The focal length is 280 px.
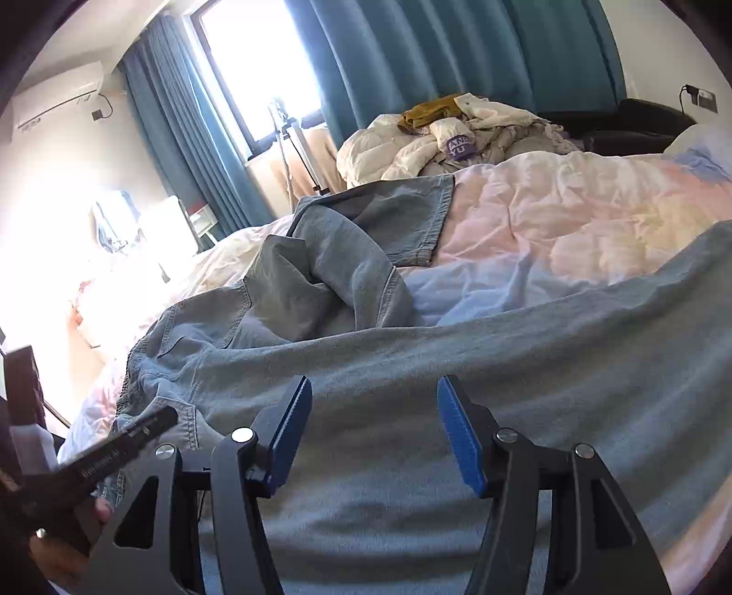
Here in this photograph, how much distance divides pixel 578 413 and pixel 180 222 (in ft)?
5.33

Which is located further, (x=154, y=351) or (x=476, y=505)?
(x=154, y=351)

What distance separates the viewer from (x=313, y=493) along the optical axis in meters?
0.15

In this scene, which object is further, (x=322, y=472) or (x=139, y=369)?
(x=139, y=369)

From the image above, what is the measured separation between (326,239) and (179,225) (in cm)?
128.8

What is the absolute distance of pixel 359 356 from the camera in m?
0.22

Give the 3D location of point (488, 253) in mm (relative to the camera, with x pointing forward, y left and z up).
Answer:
(311, -140, 65)

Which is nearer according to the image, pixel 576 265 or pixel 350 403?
pixel 350 403

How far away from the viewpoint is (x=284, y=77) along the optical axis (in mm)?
1201

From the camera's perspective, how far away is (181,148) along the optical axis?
1.35m

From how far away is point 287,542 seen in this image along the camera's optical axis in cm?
12.9

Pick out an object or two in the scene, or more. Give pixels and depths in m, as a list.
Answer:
- bed (572, 215): 0.298 m

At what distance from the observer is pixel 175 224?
1.14 m

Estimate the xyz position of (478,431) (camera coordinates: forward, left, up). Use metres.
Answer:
(0.078, -0.034, -0.039)

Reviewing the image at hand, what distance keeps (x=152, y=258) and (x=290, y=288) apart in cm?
118.1

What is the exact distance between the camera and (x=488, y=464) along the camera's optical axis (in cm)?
6.5

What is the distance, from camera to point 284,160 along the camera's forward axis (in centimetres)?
117.9

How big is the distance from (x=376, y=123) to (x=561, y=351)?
4.406ft
